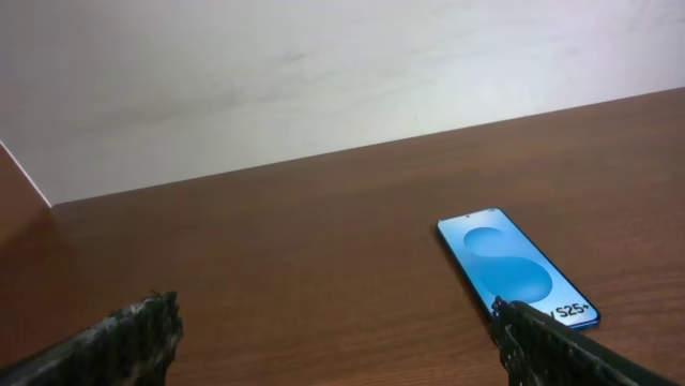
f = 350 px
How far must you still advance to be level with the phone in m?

0.178 m.

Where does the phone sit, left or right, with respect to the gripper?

Right.

